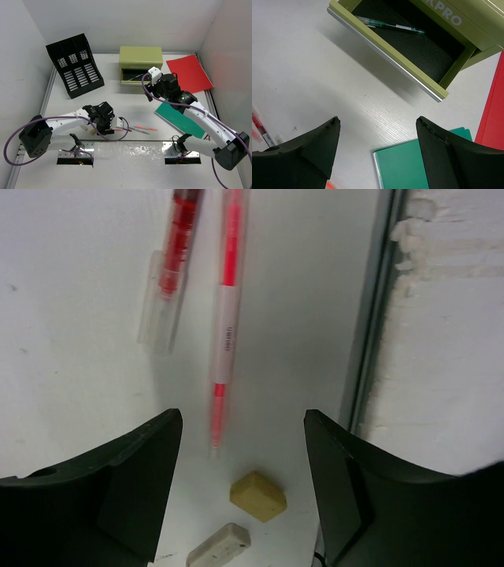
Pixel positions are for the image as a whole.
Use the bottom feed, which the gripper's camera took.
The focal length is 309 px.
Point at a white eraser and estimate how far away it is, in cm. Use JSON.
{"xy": [220, 545], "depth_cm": 22.2}
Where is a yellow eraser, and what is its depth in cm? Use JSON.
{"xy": [256, 495], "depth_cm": 19.1}
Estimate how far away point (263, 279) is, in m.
0.137
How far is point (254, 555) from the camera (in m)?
0.243
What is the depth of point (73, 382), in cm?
15.9
